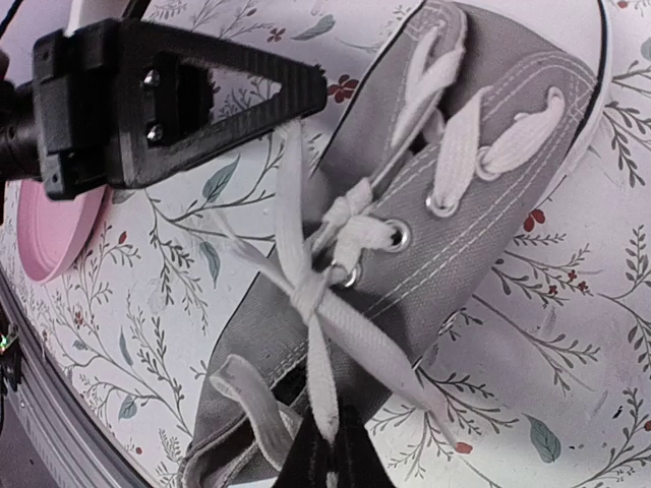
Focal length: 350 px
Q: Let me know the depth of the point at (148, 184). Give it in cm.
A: 12 cm.
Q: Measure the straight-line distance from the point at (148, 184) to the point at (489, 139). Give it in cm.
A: 11 cm.
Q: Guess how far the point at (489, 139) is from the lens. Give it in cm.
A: 8 cm.
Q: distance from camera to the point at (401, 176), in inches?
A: 4 in.
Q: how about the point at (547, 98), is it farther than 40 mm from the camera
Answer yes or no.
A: Yes.
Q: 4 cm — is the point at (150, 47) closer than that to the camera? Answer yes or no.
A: No.
